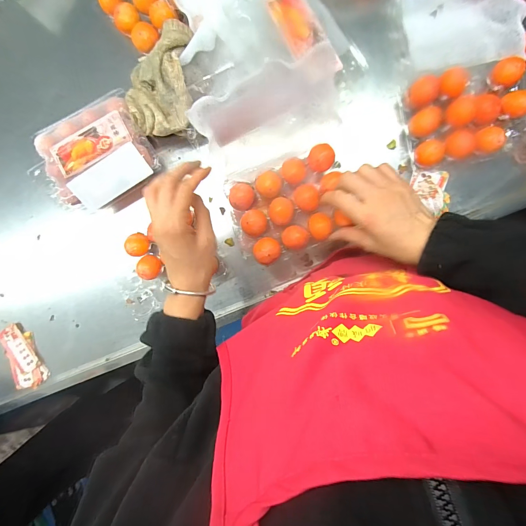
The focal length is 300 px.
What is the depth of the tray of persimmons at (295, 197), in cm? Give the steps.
Edges: (236, 221), (340, 172)
Physical span ≈ 18.0 cm
Span in the image = sqrt((340 - 236)^2 + (221 - 172)^2) = 115 px
Depth = focal length * physical span / span in the image = 300 * 18.0 / 115 = 47.0 cm
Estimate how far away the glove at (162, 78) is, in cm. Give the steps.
Edges: (167, 20), (167, 136)
Physical span ≈ 18.2 cm
Span in the image = 136 - 20 = 116 px
Depth = focal length * physical span / span in the image = 300 * 18.2 / 116 = 47.1 cm
